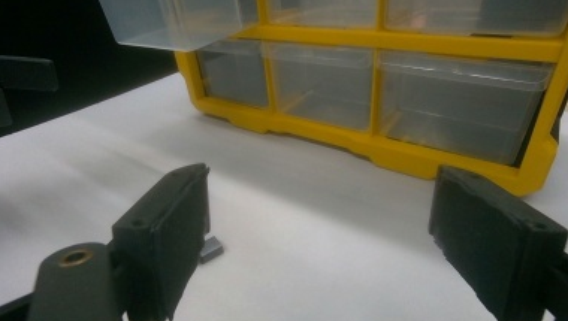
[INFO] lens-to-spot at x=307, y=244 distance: 9.4 inches
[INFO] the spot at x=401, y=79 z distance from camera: 10.7 inches
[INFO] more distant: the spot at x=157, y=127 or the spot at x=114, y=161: The spot at x=157, y=127
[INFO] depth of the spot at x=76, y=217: 11.3 inches
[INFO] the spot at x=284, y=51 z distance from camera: 12.2 inches
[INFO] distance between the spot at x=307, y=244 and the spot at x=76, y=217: 8.1 inches
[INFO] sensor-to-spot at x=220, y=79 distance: 16.2 inches
